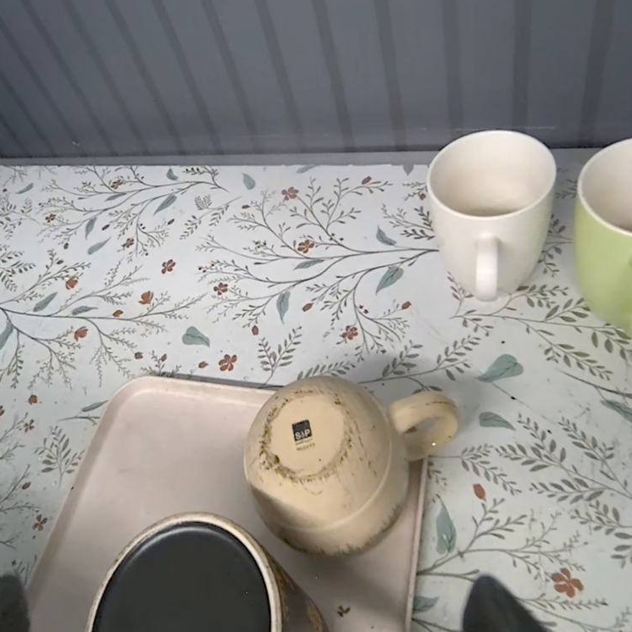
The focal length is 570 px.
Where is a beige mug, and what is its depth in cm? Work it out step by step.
Location: (330, 465)
Edge pixels: (263, 405), (406, 496)
Apparent span = √((406 − 263)² + (496 − 405)²) = 169 px
Real span ≈ 9.5 cm
Depth = focal length × real span ÷ apparent span = 570 × 9.5 ÷ 169 = 32.0 cm
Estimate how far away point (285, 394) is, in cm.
34.8
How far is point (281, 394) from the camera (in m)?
0.351
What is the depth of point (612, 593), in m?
0.315
